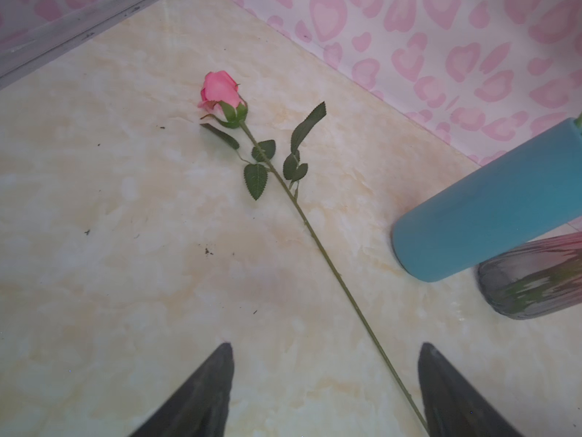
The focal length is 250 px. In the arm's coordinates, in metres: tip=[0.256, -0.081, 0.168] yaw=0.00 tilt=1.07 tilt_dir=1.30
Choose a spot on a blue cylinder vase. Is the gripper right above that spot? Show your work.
Blue cylinder vase: pixel (556, 177)
Spot straight below the gripper: (242, 369)
Gap right in the picture ≈ 0.194 m
Gap up in the picture ≈ 0.121 m
Picture right, in the arm's axes = (cos(yaw), sin(yaw)) = (cos(0.00), sin(0.00)) = (1.000, 0.000)
Picture up, in the arm's axes = (-sin(yaw), cos(yaw)) = (0.000, 1.000)
Move = gap right × picture right + gap up × picture up = 0.194 × (1.000, 0.000) + 0.121 × (0.000, 1.000) = (0.194, 0.121) m
Target = tip + move = (0.256, -0.081) + (0.194, 0.121) = (0.450, 0.040) m
Distance to move = √(0.194² + 0.121²) = 0.229 m
Lined up (within 0.02 m)? 0.229 ≥ 0.02, so no
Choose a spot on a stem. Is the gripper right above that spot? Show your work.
Stem: pixel (395, 375)
Spot straight below the gripper: (242, 369)
Gap right in the picture ≈ 0.165 m
Gap up in the picture ≈ -0.006 m
Picture right, in the arm's axes = (cos(yaw), sin(yaw)) = (cos(0.00), sin(0.00)) = (1.000, 0.000)
Picture up, in the arm's axes = (-sin(yaw), cos(yaw)) = (0.000, 1.000)
Move = gap right × picture right + gap up × picture up = 0.165 × (1.000, 0.000) + (-0.006) × (0.000, 1.000) = (0.165, -0.006) m
Target = tip + move = (0.256, -0.081) + (0.165, -0.006) = (0.421, -0.087) m
Distance to move = √(0.165² + (-0.006)²) = 0.165 m
Lined up (within 0.02 m)? 0.165 ≥ 0.02, so no
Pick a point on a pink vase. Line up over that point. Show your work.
Pink vase: pixel (556, 272)
Spot straight below the gripper: (242, 369)
Gap right in the picture ≈ 0.360 m
Gap up in the picture ≈ 0.097 m
Picture right, in the arm's axes = (cos(yaw), sin(yaw)) = (cos(0.00), sin(0.00)) = (1.000, 0.000)
Picture up, in the arm's axes = (-sin(yaw), cos(yaw)) = (0.000, 1.000)
Move = gap right × picture right + gap up × picture up = 0.360 × (1.000, 0.000) + 0.097 × (0.000, 1.000) = (0.360, 0.097) m
Target = tip + move = (0.256, -0.081) + (0.360, 0.097) = (0.616, 0.016) m
Distance to move = √(0.360² + 0.097²) = 0.373 m
Lined up before moving (within 0.02 m)? 0.373 ≥ 0.02, so no
